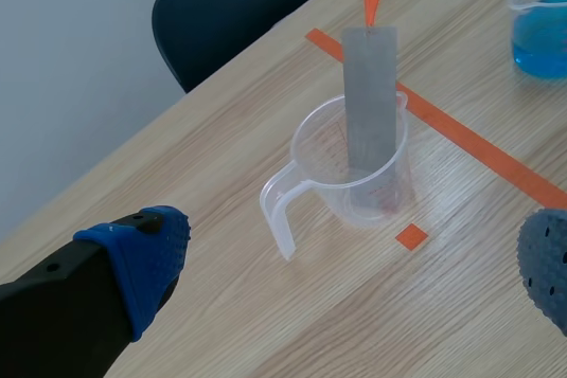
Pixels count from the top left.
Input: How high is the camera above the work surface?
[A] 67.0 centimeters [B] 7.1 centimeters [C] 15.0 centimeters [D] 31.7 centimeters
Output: D
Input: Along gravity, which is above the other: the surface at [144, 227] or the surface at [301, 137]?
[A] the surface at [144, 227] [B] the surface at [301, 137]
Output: A
